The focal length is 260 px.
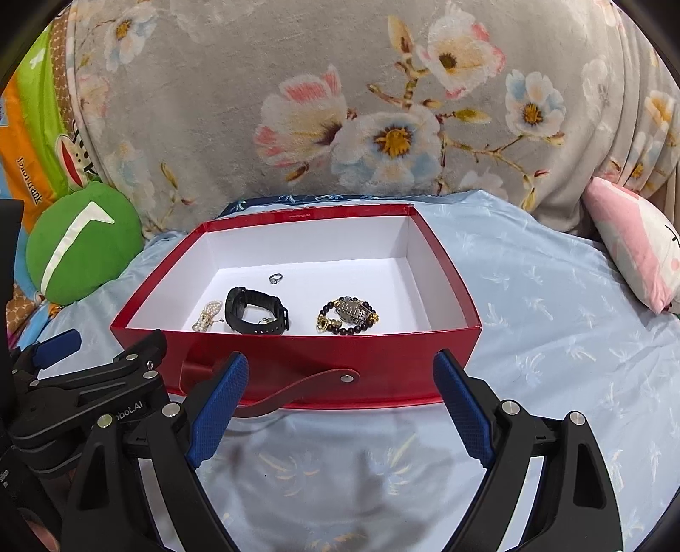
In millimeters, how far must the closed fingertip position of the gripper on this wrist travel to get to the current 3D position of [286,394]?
74

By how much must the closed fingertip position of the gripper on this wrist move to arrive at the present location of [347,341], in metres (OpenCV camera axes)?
(0.003, -0.001, 0.037)

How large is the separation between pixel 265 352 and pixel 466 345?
142mm

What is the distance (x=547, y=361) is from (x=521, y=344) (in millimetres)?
40

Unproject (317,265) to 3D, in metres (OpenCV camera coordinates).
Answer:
(-0.038, -0.032, 0.405)

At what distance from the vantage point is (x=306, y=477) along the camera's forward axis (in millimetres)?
162

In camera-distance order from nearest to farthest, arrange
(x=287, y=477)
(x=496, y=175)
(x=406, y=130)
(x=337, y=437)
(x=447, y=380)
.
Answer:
(x=447, y=380), (x=287, y=477), (x=337, y=437), (x=406, y=130), (x=496, y=175)

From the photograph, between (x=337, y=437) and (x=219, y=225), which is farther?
(x=219, y=225)

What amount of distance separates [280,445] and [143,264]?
1.592ft

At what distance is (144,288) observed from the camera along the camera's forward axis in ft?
0.78

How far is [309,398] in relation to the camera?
212 mm

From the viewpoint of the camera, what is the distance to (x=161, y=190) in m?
0.48

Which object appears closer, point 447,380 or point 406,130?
point 447,380

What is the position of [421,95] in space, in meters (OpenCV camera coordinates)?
(0.140, -0.334, 0.359)

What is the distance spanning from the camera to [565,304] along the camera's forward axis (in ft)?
0.95

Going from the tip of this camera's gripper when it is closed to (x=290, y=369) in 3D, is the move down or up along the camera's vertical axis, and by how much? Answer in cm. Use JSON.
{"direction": "down", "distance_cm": 2.6}

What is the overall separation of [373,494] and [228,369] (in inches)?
5.86

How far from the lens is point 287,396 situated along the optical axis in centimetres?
17.8

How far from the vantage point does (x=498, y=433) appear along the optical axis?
0.06 m

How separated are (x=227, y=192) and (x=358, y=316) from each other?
413mm

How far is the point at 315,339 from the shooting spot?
16.6 cm

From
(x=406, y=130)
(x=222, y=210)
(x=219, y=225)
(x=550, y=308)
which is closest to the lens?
(x=550, y=308)

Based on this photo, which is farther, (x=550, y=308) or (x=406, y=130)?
(x=406, y=130)

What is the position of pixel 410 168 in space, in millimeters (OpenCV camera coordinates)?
(135, -231, 472)

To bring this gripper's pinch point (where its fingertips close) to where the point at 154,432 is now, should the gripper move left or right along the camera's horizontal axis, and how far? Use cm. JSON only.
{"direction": "left", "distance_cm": 5.6}

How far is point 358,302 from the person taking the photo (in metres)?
0.32

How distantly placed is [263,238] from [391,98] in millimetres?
327
